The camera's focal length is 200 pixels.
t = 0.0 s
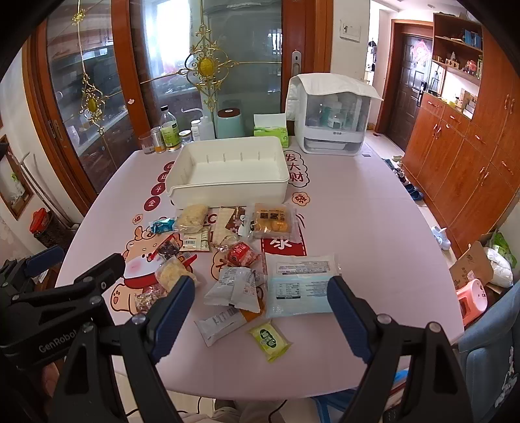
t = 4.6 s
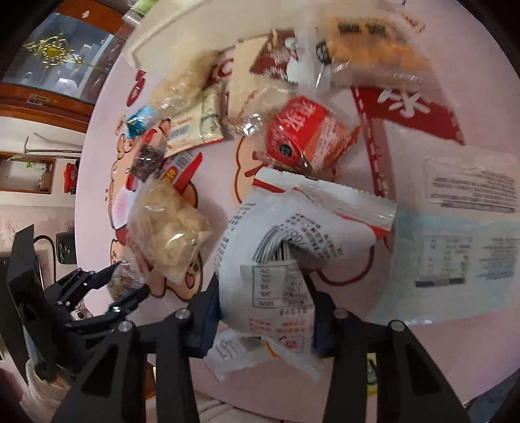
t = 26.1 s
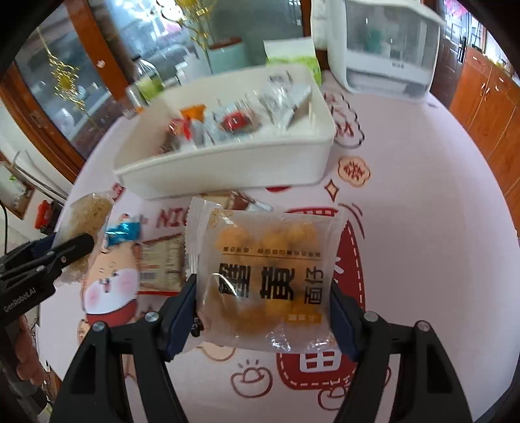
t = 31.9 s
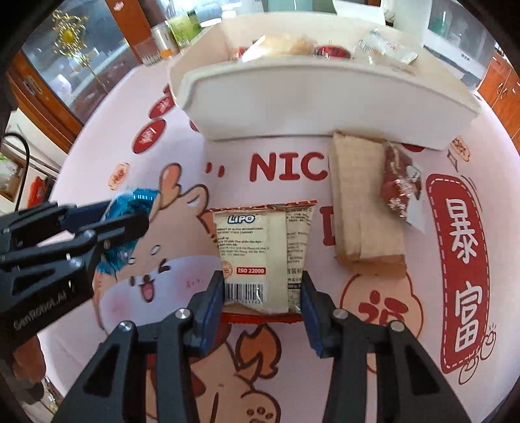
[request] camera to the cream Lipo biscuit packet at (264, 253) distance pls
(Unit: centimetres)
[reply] About 10.7 cm.
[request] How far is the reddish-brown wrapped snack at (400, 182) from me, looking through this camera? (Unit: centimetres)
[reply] About 12.2 cm.
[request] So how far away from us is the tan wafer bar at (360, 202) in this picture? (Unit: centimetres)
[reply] About 13.3 cm.
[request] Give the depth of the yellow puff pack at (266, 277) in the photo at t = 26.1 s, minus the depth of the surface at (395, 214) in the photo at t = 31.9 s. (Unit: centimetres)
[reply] -2.8 cm.
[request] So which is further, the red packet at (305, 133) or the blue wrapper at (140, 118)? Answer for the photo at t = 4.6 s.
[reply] The blue wrapper.
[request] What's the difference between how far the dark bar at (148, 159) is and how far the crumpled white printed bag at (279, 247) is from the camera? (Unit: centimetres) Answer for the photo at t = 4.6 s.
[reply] About 9.4 cm.
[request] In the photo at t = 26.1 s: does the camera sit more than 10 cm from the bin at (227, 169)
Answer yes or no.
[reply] Yes.
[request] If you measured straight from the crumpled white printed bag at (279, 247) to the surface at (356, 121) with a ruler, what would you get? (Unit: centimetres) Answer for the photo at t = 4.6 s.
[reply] About 11.4 cm.
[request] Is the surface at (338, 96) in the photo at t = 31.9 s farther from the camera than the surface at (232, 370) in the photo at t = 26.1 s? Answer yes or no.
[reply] No.
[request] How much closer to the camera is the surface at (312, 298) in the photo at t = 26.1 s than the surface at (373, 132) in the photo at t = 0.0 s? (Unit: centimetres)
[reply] 254.2 cm.
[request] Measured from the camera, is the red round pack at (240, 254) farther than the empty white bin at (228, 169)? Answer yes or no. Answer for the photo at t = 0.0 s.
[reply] No.
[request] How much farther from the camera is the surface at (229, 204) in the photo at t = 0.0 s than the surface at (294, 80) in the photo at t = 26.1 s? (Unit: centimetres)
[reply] 20.2 cm.
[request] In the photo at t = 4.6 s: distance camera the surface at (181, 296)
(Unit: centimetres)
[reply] About 18.6 cm.
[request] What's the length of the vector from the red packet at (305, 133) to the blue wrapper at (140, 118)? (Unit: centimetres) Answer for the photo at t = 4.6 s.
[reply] About 21.3 cm.
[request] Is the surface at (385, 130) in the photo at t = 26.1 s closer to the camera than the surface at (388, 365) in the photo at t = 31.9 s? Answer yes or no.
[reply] No.
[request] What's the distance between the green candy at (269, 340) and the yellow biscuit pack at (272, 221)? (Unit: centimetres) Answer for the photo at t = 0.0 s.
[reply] About 23.8 cm.
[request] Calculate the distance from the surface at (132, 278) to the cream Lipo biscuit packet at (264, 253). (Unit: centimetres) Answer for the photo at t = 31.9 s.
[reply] About 13.6 cm.
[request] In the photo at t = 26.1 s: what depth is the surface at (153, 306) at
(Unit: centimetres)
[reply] About 21.1 cm.
